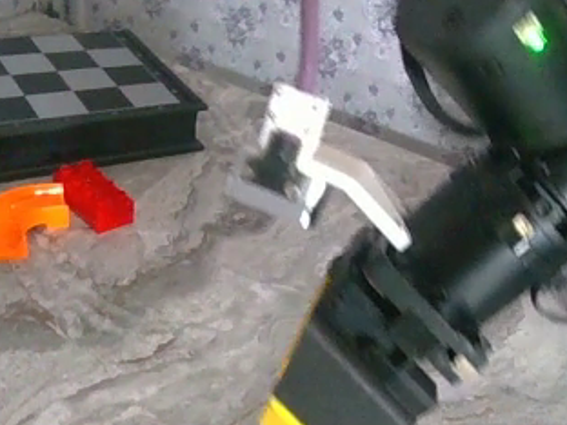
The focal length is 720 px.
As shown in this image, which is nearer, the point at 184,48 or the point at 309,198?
the point at 309,198

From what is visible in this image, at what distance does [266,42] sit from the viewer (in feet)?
2.74

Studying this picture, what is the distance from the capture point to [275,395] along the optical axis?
276mm

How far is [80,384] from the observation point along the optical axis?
1.330 ft

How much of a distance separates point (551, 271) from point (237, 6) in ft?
2.08

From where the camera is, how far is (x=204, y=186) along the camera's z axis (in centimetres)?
60.1

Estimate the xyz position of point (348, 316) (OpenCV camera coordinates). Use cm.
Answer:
(2.4, 3.9, 26.4)

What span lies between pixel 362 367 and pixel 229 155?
16.20 inches

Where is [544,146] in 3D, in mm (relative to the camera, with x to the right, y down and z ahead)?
(87, -22, 240)

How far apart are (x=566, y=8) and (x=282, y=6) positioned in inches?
24.43

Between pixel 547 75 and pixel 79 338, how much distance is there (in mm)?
320

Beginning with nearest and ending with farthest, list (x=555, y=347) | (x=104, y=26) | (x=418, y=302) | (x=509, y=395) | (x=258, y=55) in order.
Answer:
1. (x=418, y=302)
2. (x=509, y=395)
3. (x=555, y=347)
4. (x=258, y=55)
5. (x=104, y=26)

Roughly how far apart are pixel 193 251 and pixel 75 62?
0.806 feet

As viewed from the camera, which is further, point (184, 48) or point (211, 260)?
point (184, 48)

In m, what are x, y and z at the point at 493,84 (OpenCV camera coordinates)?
(0.064, -0.039, 0.222)

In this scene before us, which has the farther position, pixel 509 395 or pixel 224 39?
pixel 224 39

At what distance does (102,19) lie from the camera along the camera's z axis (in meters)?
0.93

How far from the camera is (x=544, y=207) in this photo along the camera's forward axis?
25.6cm

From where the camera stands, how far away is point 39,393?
39.5cm

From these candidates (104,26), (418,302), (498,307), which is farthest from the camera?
(104,26)

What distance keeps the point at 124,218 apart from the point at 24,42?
25.1 centimetres

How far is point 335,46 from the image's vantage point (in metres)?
0.80

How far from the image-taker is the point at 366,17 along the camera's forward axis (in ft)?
2.51
